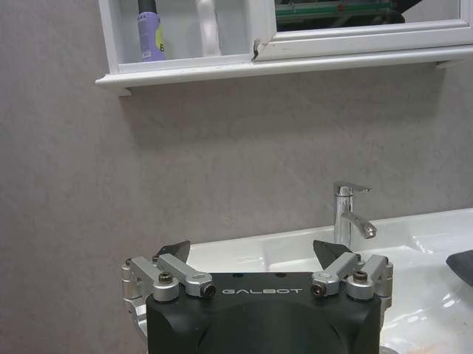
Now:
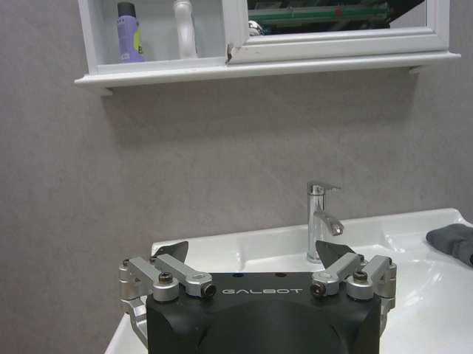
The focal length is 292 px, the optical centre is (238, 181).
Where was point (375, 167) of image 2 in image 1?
[400, 166]
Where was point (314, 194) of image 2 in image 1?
[342, 195]
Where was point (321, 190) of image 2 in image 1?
[349, 191]
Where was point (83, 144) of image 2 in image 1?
[101, 146]
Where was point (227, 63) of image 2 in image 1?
[253, 60]
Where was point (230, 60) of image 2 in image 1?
[257, 57]
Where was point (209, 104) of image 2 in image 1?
[231, 103]
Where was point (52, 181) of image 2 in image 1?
[69, 185]
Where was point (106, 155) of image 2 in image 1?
[124, 157]
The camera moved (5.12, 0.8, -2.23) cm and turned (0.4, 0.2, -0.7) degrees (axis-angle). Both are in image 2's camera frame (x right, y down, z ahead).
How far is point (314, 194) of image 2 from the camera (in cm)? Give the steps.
In image 1: (342, 195)
Lens distortion: small
Without the rotation = (342, 195) rotated by (-0.4, -0.2, 0.7) degrees = (341, 198)
Parallax in x = 341 - 314 = 27 px
Pixels from centre = 341 - 238 = 103 px
Depth = (focal length · move right - pixels from centre · move ahead) / parallax = (292 · 5.12 - 103 · (-2.23)) / 27 = (1495.04 - (-229.69)) / 27 = 1724.73 / 27 = 63.9 cm
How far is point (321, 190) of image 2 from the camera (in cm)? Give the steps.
In image 1: (349, 191)
Lens distortion: small
Without the rotation = (349, 191) rotated by (-0.4, -0.2, 0.7) degrees = (348, 194)
Parallax in x = 348 - 321 = 27 px
Pixels from centre = 348 - 238 = 110 px
Depth = (focal length · move right - pixels from centre · move ahead) / parallax = (292 · 5.12 - 110 · (-2.23)) / 27 = (1495.04 - (-245.3)) / 27 = 1740.34 / 27 = 64.5 cm
